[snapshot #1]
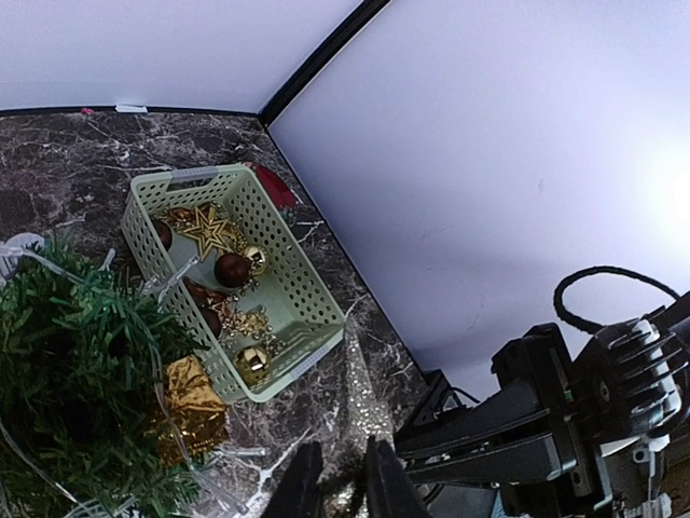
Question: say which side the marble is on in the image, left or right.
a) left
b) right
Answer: a)

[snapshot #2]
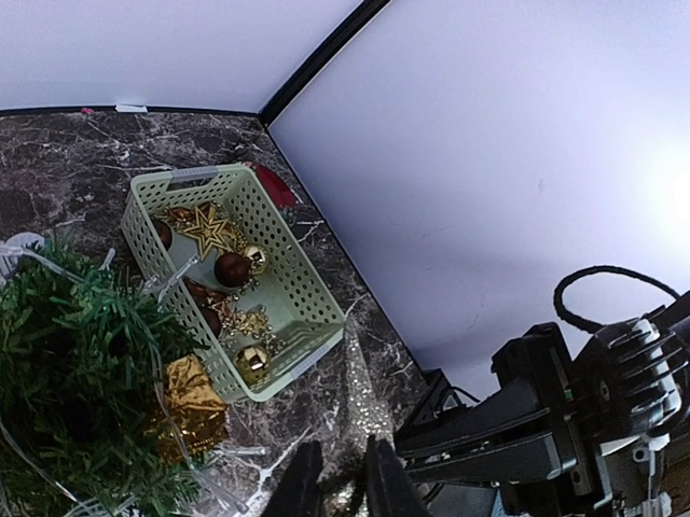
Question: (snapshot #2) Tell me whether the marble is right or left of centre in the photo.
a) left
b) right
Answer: a)

